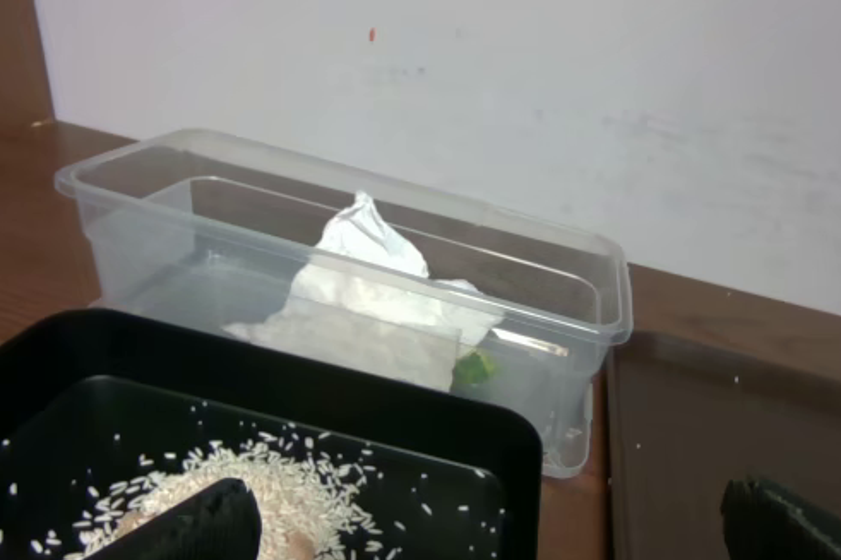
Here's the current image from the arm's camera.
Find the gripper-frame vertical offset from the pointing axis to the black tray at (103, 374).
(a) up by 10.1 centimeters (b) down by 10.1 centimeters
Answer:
b
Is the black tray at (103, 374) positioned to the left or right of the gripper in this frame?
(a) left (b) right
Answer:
a
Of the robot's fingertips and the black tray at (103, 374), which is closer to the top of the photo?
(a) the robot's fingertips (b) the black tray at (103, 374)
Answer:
b
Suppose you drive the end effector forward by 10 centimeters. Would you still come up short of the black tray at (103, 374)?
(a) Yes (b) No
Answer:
a
